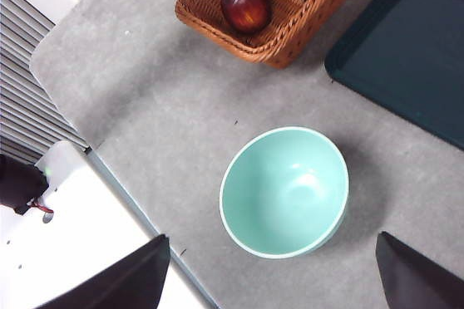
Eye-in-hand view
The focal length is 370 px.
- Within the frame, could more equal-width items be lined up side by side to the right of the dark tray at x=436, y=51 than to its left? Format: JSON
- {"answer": "no"}
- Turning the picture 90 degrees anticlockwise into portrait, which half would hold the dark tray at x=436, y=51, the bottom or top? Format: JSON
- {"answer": "top"}
